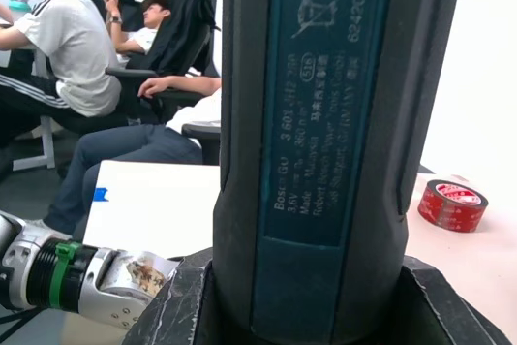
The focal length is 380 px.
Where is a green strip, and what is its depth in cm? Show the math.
Position in the image: (64, 250)
Edge pixels: (49, 303), (69, 242)
Apparent size = √((69 - 49)² + (303 - 242)²) = 64 px
Physical size ≈ 4.9 cm
Depth = focal length · physical size / apparent size = 380 · 4.9 / 64 = 29.1 cm
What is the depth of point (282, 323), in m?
0.068
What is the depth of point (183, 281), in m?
0.071
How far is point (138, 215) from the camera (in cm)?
52.6
